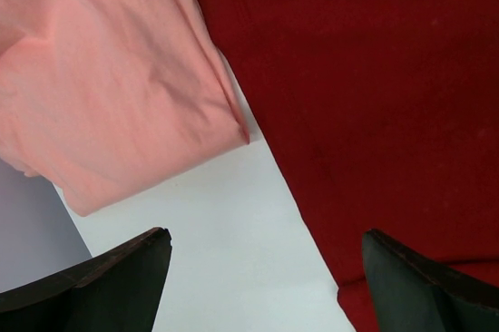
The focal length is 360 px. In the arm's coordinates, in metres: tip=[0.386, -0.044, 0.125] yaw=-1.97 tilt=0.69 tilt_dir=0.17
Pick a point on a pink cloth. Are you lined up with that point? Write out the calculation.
Pink cloth: at (110, 96)
Spot straight below the gripper: (330, 171)
Gap right in the image ≈ -0.148 m
Gap up in the image ≈ 0.049 m
Image right, in the arm's axes = (cos(yaw), sin(yaw)) = (cos(-1.97), sin(-1.97)) = (-0.389, -0.921)
Image up, in the arm's axes = (-sin(yaw), cos(yaw)) = (0.921, -0.389)
Move = gap right × image right + gap up × image up = -0.148 × (-0.389, -0.921) + 0.049 × (0.921, -0.389) = (0.103, 0.117) m
New position = tip + move = (0.386, -0.044) + (0.103, 0.117) = (0.489, 0.073) m
Length of the move = √(0.103² + 0.117²) = 0.156 m
Lined up (within 0.02 m)? 0.156 ≥ 0.02, so no
